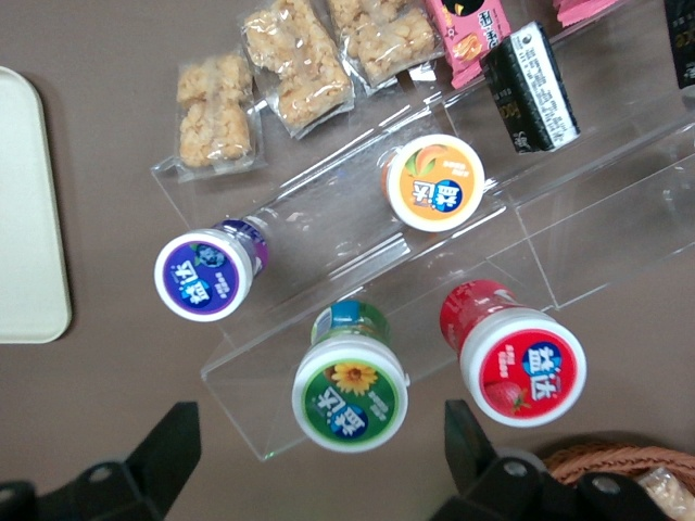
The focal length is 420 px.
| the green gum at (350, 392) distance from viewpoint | 8 in |
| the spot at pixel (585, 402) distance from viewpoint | 17 in |
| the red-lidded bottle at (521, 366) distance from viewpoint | 8 in |
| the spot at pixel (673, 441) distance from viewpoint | 18 in |
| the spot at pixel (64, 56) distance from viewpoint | 15 in |
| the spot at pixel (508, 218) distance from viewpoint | 15 in |
